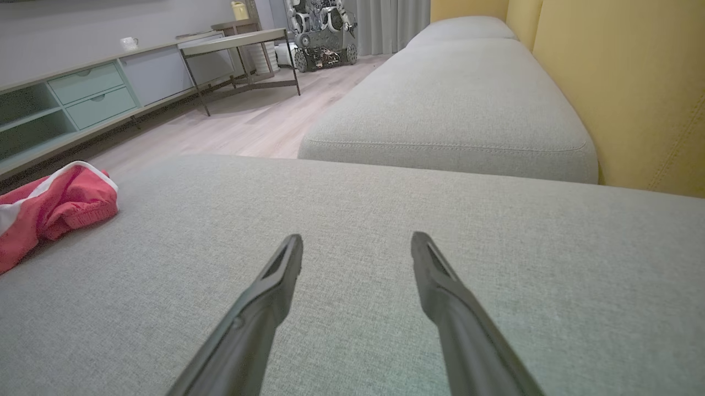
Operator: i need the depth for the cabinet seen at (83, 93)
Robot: roughly 156.0 cm
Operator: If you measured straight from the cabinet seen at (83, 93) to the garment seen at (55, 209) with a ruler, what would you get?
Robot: roughly 196.1 cm
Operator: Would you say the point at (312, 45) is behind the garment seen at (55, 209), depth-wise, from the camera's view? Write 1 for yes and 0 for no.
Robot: 1
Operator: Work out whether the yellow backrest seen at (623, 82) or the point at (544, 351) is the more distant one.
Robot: the yellow backrest seen at (623, 82)
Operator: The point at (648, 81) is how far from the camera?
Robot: roughly 35.2 cm
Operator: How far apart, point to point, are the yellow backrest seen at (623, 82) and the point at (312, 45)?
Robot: roughly 313.8 cm
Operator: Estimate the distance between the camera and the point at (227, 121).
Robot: roughly 187.1 cm
